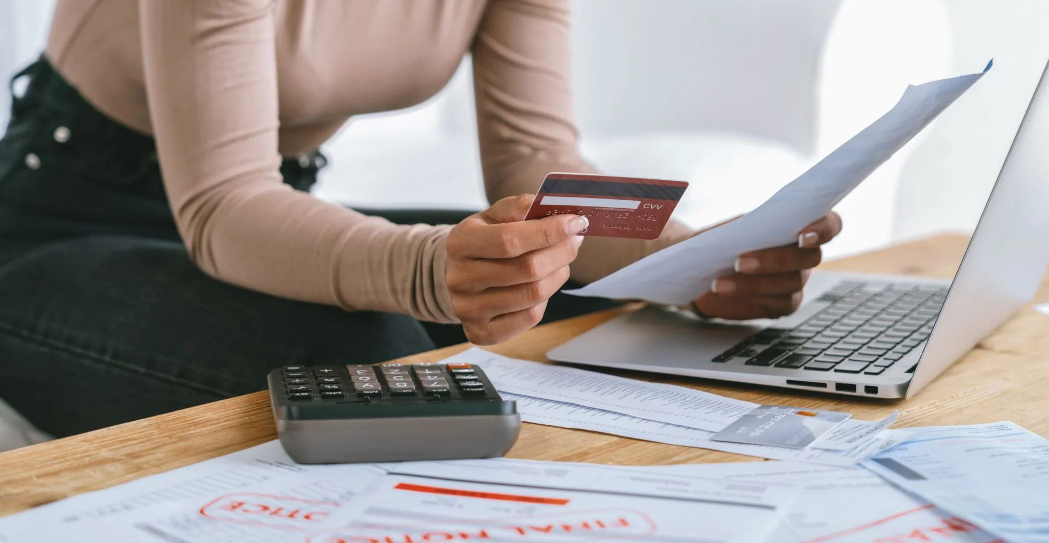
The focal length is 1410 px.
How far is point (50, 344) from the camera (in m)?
1.106
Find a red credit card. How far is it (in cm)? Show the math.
Location: (608, 203)
Opposite edges: (535, 197), (673, 207)
Apparent span = √((673 - 535)² + (207 - 197)²) = 138 px
True span ≈ 8.0 cm
Distance = focal length · true span / apparent span = 1410 · 8.0 / 138 = 81.7 cm
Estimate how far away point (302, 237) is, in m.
1.001
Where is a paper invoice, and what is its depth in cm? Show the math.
Location: (654, 410)
Opposite edges: (443, 360), (902, 436)
Apparent span = √((902 - 443)² + (436 - 360)²) = 465 px
True span ≈ 27.5 cm
Distance = focal length · true span / apparent span = 1410 · 27.5 / 465 = 83.4 cm
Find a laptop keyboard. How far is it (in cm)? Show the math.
Location: (850, 330)
Opposite edges: (711, 359), (942, 305)
Apparent span = √((942 - 711)² + (359 - 305)²) = 237 px
True span ≈ 16.4 cm
Distance = focal length · true span / apparent span = 1410 · 16.4 / 237 = 97.6 cm
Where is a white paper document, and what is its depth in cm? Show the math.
Location: (781, 209)
Opposite edges: (577, 294), (989, 67)
Apparent span = √((989 - 577)² + (294 - 67)²) = 470 px
True span ≈ 29.8 cm
Distance = focal length · true span / apparent span = 1410 · 29.8 / 470 = 89.4 cm
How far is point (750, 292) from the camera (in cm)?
100.9
